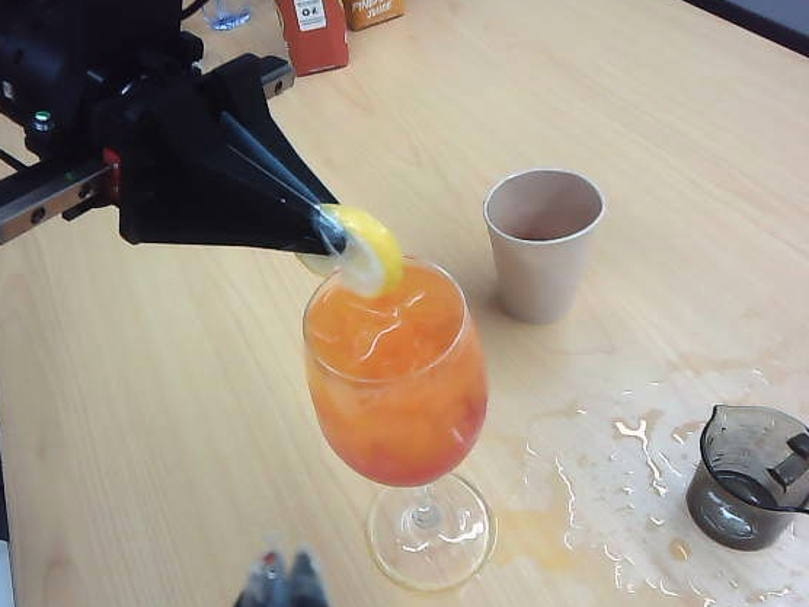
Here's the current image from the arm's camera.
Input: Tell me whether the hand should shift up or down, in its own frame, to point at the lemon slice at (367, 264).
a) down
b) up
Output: a)
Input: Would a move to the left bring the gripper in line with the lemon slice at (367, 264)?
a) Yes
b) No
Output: b)
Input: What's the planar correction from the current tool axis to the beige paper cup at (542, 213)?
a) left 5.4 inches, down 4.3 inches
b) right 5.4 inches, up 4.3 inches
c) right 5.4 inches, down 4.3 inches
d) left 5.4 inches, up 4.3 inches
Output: c)
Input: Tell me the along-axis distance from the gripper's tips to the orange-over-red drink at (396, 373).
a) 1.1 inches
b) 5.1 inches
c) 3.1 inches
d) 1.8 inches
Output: b)
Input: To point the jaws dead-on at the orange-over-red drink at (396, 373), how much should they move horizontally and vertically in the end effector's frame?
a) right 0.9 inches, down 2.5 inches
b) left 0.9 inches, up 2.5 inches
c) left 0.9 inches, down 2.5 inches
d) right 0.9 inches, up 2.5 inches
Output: a)
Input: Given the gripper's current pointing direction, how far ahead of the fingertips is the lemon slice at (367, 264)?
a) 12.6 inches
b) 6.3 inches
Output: b)
